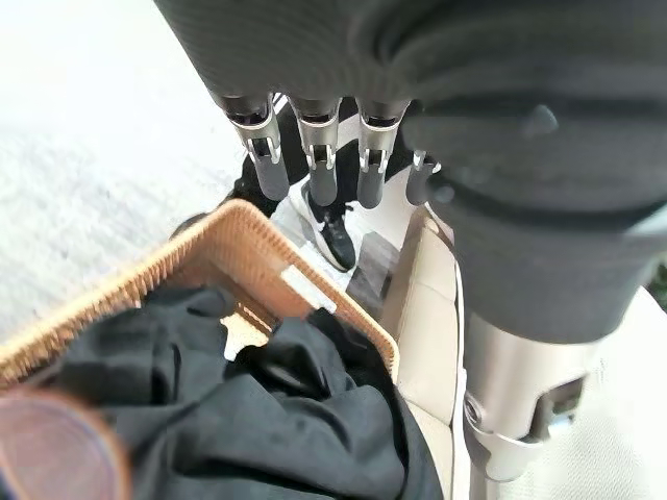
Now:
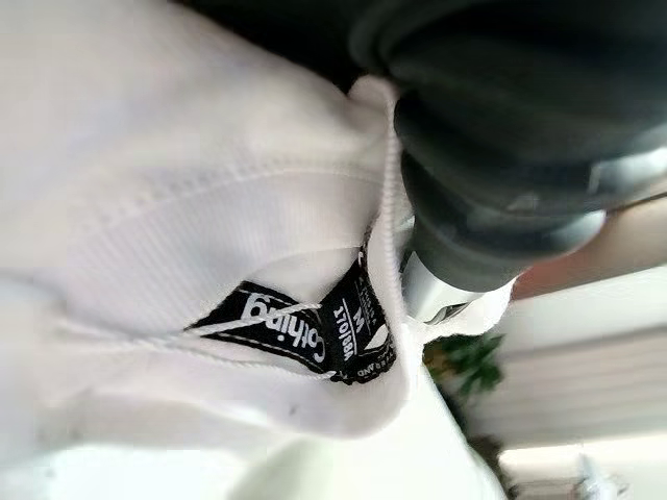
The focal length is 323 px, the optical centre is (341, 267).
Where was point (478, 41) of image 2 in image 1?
on the gripper
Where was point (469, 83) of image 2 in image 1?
on the gripper
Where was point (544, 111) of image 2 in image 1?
on the gripper
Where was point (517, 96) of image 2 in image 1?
on the gripper
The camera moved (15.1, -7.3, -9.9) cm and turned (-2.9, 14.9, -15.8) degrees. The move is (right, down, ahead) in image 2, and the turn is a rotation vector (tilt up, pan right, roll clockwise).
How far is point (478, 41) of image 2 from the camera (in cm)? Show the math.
Same point in image 1: it moves with the camera, so can't triangulate
Depth by eye ≈ 5.3 cm
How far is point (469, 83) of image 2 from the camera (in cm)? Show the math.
Same point in image 1: it moves with the camera, so can't triangulate
Depth by eye ≈ 5.8 cm
